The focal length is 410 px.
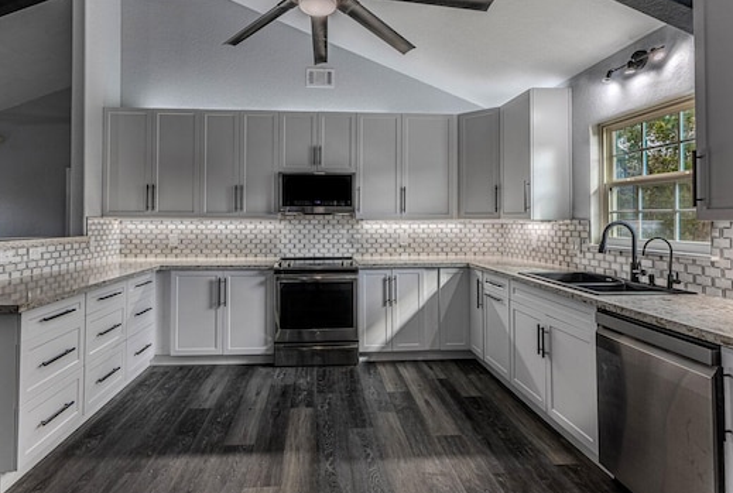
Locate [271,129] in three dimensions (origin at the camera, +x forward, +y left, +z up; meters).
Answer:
(3.80, 0.92, 1.13)

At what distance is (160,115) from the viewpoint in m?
3.66

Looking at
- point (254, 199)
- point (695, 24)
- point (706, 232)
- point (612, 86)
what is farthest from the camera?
point (254, 199)

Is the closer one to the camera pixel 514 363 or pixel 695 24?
pixel 695 24

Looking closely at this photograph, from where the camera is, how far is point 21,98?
9.01 feet

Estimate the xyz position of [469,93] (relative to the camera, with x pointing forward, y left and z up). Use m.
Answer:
(4.24, -1.06, 1.59)

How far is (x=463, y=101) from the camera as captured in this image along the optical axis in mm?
4402

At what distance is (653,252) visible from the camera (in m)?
2.62

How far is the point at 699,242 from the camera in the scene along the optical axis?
247cm

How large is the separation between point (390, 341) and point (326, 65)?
2873mm

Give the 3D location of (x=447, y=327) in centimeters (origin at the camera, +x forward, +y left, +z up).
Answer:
(377, -72, -72)

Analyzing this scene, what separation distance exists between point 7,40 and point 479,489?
4055mm

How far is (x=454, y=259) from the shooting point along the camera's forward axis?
4.21 meters

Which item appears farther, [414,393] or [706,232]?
[414,393]

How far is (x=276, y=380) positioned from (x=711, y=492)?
2581mm

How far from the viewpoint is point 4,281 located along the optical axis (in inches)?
95.1

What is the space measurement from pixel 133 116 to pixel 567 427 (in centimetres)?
419

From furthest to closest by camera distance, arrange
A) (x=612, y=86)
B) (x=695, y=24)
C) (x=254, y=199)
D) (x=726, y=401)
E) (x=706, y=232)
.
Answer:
(x=254, y=199) → (x=612, y=86) → (x=706, y=232) → (x=695, y=24) → (x=726, y=401)

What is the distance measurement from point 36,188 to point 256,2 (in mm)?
2713

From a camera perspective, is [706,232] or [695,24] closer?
[695,24]

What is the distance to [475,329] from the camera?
3687 mm

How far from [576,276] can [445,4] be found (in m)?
2.15

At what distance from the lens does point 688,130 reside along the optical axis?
99.1 inches
